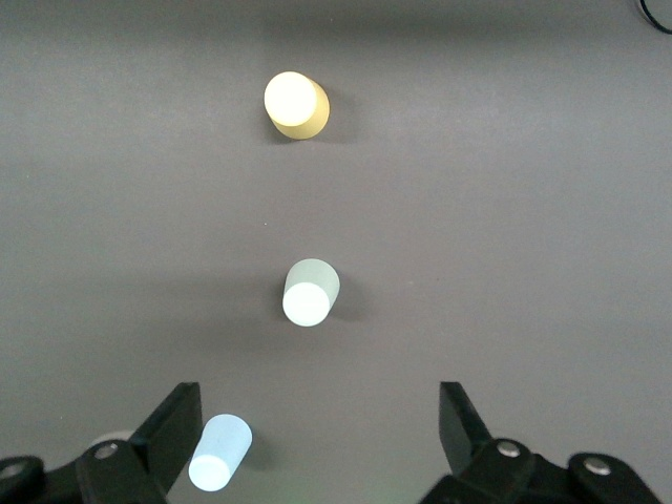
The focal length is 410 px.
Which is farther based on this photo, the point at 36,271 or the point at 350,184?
the point at 36,271

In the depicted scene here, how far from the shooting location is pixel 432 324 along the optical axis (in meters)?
0.577

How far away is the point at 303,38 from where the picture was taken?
0.502m

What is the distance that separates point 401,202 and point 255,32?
28.2 centimetres

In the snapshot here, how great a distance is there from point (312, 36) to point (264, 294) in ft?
1.128

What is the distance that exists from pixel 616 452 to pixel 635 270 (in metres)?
0.285

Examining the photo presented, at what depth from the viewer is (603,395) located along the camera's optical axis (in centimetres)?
59.1

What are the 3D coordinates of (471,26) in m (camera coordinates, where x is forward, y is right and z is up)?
(0.493, 0.163, 0.278)

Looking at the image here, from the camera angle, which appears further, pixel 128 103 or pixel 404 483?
pixel 404 483

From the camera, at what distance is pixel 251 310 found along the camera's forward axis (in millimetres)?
581

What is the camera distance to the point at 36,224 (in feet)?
1.852

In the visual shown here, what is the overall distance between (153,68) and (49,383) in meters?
0.494

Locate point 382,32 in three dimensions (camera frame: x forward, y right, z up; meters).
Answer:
(0.498, 0.054, 0.273)

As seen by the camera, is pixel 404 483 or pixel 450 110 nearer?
pixel 450 110

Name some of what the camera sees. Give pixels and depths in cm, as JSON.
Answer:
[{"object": "blue cup", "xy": [219, 452], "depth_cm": 54.8}]

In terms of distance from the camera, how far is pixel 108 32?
0.508 m

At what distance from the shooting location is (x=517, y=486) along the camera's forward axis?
0.091 metres

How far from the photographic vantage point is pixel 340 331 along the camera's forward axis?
1.914 feet
